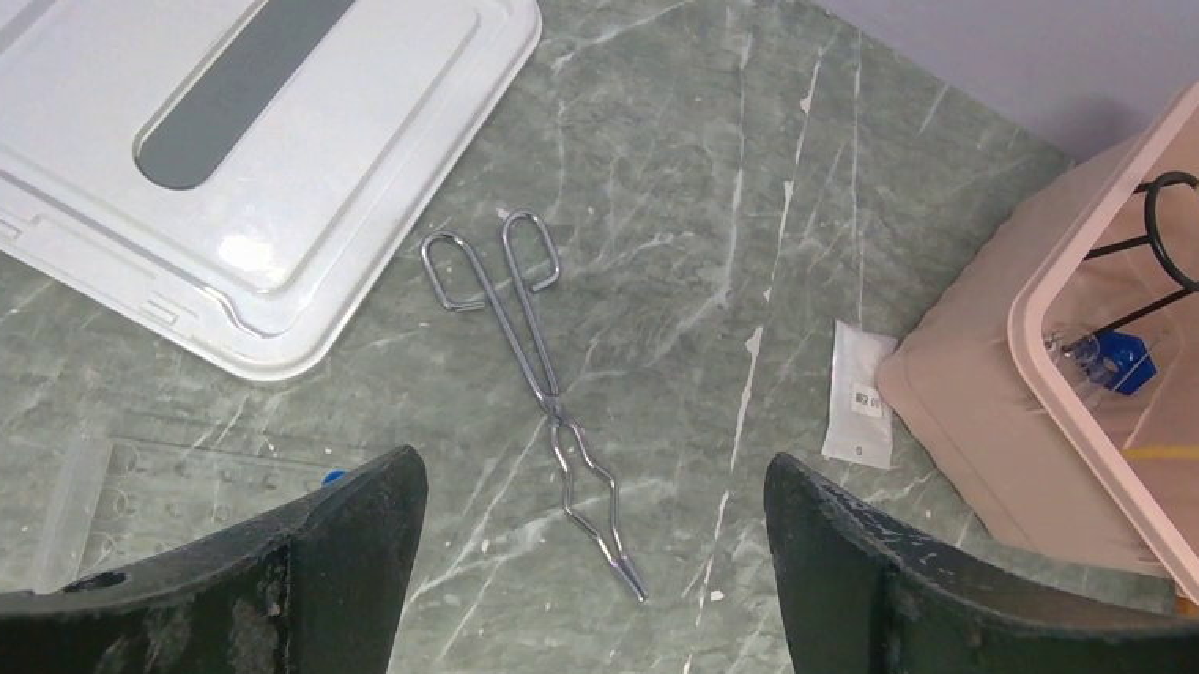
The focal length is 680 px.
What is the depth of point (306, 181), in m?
0.355
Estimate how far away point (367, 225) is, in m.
0.363
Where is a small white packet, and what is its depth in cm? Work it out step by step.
Location: (856, 441)
Edges: (856, 462), (869, 334)
Size in the image = √((869 - 856)² + (462 - 334)²) = 129 px
Real size ≈ 9.2 cm
Depth = focal length · real size / size in the image = 680 · 9.2 / 129 = 48.5 cm
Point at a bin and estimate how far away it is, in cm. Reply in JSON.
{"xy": [999, 436], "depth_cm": 40.6}
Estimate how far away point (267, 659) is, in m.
0.083
